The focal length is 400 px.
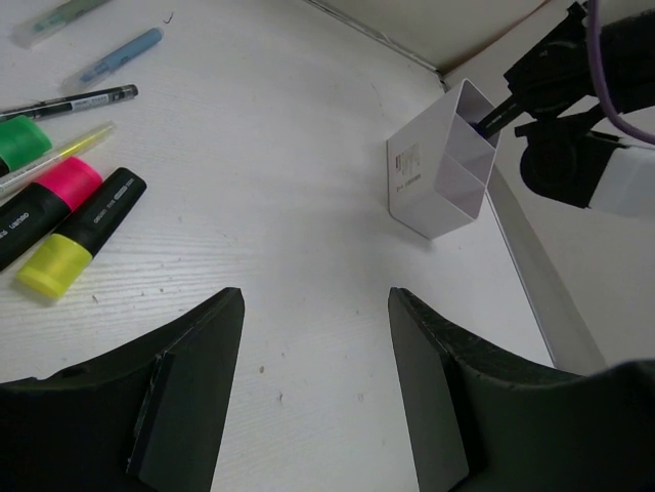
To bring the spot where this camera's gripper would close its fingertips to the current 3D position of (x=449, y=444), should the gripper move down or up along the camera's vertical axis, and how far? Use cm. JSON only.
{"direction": "down", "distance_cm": 2.0}

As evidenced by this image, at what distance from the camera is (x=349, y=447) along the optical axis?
0.344 metres

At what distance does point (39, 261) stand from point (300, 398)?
21.0cm

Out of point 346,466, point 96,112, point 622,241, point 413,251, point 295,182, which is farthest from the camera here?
point 622,241

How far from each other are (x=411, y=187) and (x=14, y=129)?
0.399m

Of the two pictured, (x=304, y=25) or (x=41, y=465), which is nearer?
(x=41, y=465)

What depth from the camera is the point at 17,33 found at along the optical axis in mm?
286

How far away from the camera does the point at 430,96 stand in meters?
0.765

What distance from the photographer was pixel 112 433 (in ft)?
0.198

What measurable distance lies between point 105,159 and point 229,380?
0.789 feet

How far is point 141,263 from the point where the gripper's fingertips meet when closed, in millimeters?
186

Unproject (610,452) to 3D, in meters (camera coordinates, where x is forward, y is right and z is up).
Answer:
(0.037, 0.026, -0.019)

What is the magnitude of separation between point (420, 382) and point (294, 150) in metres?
0.377

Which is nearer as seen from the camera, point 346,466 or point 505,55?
point 346,466

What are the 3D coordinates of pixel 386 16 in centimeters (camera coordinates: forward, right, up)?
(71.6, 10.1, 42.3)

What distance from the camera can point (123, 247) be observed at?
0.280m

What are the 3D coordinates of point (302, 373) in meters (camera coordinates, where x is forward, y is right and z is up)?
(0.340, -0.024, -0.103)

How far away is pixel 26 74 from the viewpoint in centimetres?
27.9

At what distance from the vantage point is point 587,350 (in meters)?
0.723

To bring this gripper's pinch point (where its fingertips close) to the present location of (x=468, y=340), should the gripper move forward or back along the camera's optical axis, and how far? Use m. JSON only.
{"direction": "back", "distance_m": 0.057}

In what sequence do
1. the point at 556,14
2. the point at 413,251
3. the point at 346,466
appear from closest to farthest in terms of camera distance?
the point at 346,466 < the point at 413,251 < the point at 556,14

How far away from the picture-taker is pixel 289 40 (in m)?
0.517

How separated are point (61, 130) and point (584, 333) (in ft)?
2.718

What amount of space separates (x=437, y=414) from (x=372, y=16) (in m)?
0.774

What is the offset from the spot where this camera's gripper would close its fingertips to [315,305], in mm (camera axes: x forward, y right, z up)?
(229, -8, -35)

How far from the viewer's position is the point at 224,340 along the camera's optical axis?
123 mm

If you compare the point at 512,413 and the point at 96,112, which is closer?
the point at 512,413
